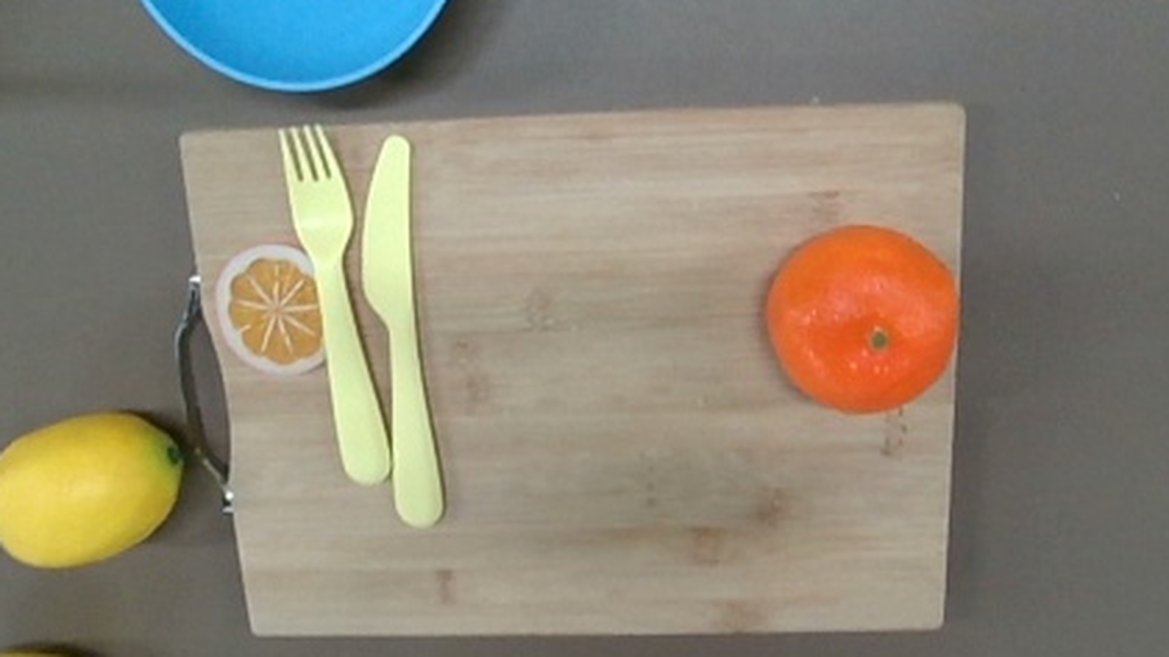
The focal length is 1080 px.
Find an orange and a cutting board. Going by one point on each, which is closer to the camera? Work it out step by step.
Orange: pixel (864, 304), depth ~ 40.5 cm
Cutting board: pixel (647, 483), depth ~ 48.5 cm
Comparison: 40.5 < 48.5
Closer: orange
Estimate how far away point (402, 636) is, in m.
0.524
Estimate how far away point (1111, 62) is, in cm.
44.2
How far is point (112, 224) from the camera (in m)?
0.477
